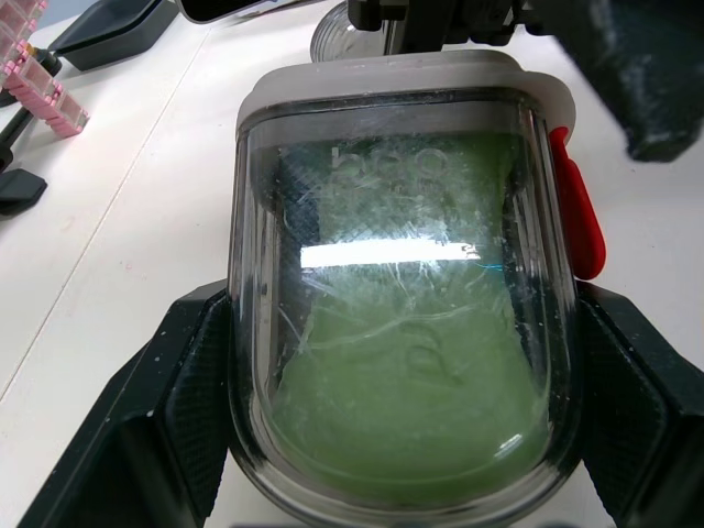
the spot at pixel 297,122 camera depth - 8.2 cm
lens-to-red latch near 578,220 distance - 8.6 cm
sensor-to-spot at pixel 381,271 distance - 7.5 cm
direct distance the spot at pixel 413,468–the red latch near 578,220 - 5.7 cm
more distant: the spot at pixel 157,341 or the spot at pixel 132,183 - the spot at pixel 132,183
